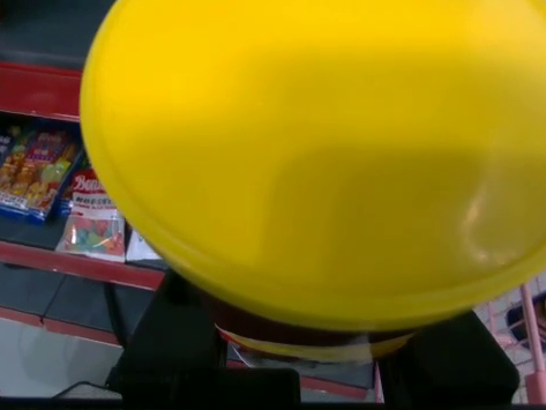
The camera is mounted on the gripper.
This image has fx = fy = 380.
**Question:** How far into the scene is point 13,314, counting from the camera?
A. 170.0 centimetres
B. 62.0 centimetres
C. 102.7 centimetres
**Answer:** C

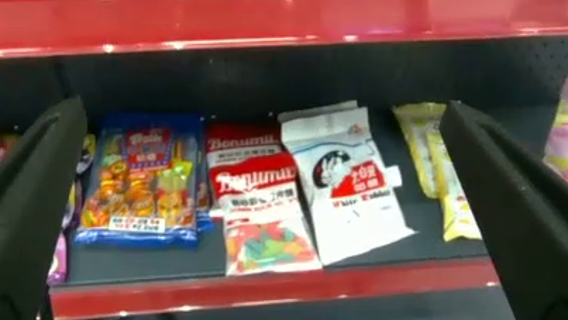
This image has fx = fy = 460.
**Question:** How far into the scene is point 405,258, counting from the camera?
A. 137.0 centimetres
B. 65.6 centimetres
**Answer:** B

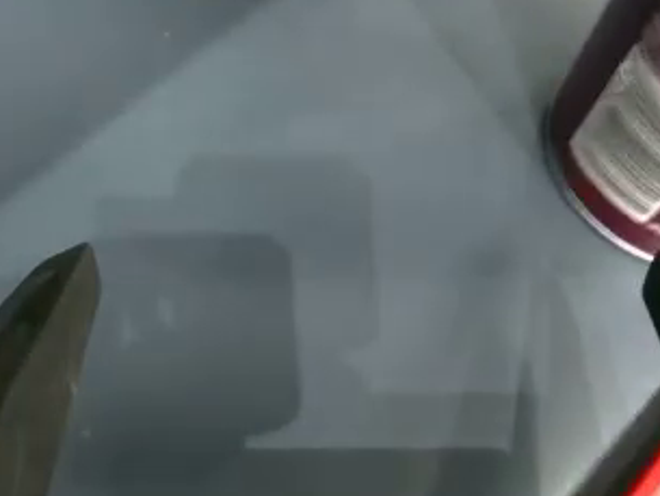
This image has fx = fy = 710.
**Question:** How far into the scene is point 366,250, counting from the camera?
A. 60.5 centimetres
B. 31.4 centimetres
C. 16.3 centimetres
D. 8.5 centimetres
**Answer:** C

